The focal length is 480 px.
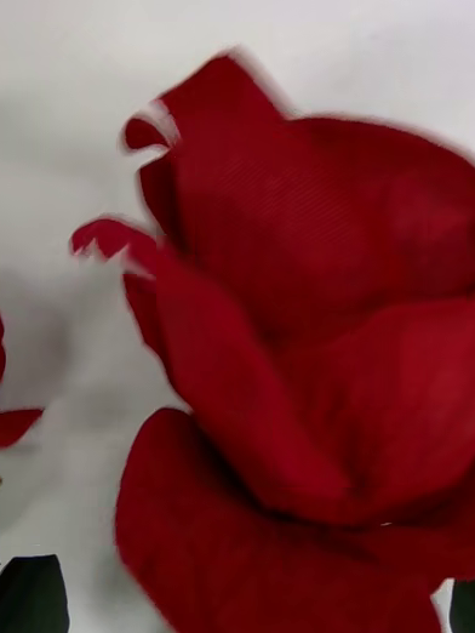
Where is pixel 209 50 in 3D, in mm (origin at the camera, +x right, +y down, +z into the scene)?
(-7, -64, 116)

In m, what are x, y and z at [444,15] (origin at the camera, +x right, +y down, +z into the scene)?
(0.048, -0.070, 0.111)

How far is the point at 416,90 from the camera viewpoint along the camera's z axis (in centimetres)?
11.1

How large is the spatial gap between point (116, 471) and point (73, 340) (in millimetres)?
34

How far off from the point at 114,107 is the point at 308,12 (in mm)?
51

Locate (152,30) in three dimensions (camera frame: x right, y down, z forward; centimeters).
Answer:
(-2.1, -6.9, 11.7)

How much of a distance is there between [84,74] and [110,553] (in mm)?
118

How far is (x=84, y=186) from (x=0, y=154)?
2.3 centimetres

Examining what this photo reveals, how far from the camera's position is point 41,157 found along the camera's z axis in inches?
4.70

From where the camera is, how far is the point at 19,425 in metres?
0.11

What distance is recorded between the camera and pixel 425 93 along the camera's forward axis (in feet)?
0.36

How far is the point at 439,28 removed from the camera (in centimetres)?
11.1

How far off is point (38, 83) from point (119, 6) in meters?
0.03

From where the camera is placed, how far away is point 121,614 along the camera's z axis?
114 millimetres

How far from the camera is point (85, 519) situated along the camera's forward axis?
0.12 m

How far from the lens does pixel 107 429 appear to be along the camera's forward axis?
11.6 centimetres

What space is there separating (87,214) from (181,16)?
5.3cm

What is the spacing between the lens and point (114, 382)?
0.380 ft
